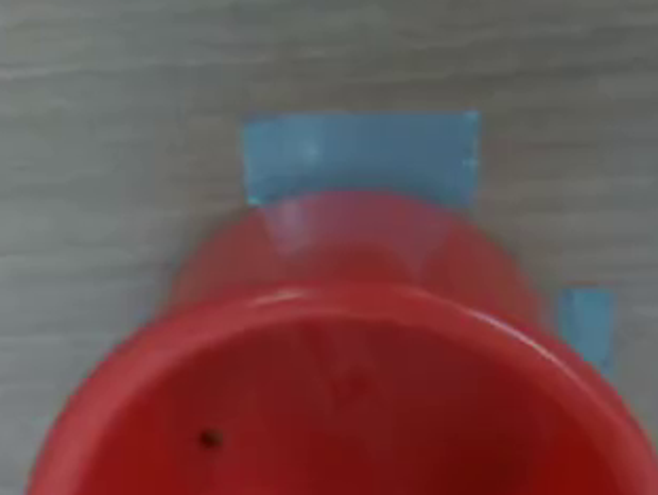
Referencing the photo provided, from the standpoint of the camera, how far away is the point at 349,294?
173 millimetres

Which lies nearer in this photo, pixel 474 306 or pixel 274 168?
pixel 474 306

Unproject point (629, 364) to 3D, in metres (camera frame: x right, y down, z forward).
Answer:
(0.057, 0.022, 0.255)

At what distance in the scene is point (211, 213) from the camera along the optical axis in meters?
0.247

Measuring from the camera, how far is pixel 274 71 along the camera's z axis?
237 mm

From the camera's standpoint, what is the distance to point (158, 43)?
9.30 inches

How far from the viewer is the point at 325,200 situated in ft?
0.764

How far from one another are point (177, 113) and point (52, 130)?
0.024 metres

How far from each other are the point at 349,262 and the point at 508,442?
7.8 cm

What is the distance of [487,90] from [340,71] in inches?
1.05

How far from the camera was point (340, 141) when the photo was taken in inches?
9.50

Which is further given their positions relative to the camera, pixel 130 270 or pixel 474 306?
pixel 130 270

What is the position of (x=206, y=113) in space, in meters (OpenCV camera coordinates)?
(-0.023, -0.025, 0.240)

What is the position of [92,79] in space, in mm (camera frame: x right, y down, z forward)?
(-44, -31, 239)

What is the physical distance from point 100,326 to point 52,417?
23 millimetres

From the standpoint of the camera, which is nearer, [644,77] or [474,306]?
[474,306]

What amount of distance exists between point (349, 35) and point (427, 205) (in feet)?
0.113

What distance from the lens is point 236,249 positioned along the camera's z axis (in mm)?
219

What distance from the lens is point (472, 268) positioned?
0.207 m

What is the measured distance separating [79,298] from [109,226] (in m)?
0.017

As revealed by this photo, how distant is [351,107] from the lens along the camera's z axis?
0.785ft
